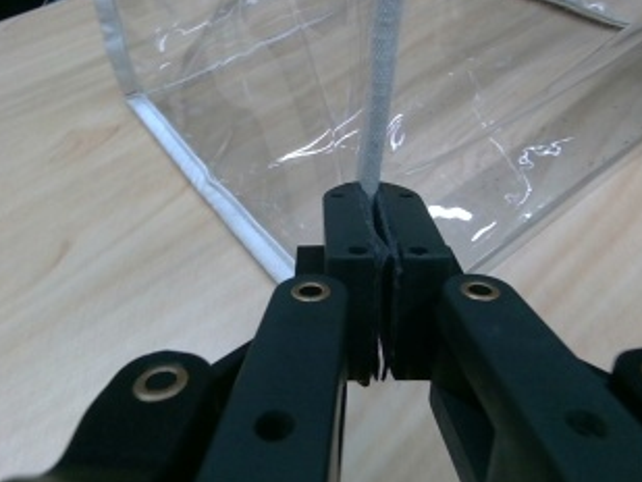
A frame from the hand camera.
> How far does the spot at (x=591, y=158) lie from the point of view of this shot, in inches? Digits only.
8
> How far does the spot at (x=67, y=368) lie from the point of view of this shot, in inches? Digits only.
7
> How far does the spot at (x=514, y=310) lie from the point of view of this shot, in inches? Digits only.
3
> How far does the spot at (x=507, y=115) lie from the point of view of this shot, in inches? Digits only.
9
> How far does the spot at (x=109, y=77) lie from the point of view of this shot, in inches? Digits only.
11
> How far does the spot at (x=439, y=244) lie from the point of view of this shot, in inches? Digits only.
3
